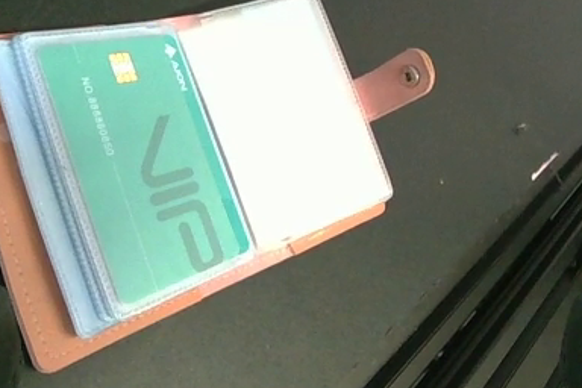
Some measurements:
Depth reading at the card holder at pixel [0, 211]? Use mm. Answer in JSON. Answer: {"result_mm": 173}
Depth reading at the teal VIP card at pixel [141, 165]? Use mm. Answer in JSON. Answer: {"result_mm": 197}
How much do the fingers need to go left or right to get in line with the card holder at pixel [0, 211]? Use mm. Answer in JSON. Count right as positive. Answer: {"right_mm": -85}
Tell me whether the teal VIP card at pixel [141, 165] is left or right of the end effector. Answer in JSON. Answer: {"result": "left"}
